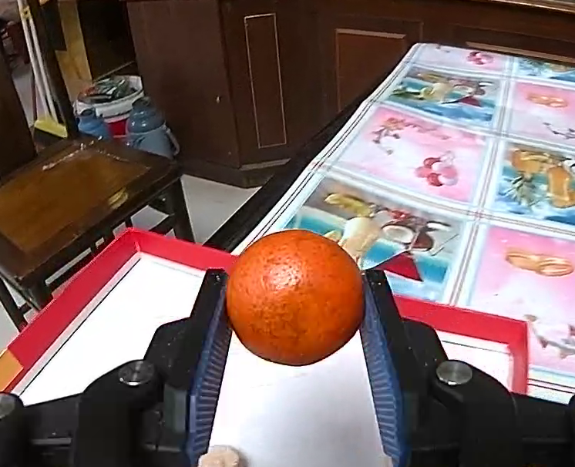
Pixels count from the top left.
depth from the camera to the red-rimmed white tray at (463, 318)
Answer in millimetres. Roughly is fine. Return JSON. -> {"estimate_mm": 251}
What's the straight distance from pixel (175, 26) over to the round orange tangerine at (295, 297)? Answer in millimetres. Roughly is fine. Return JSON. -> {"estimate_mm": 1574}
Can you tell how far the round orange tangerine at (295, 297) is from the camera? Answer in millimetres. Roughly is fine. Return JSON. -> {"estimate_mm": 103}
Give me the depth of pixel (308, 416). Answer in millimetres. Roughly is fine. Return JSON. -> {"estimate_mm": 234}
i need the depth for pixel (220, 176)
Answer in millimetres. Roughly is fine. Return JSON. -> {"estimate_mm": 1766}
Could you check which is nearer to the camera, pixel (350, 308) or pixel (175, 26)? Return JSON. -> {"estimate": "pixel (350, 308)"}
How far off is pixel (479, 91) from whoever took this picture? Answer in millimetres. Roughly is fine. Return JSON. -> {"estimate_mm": 545}
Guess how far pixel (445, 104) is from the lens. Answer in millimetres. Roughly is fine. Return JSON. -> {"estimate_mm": 522}
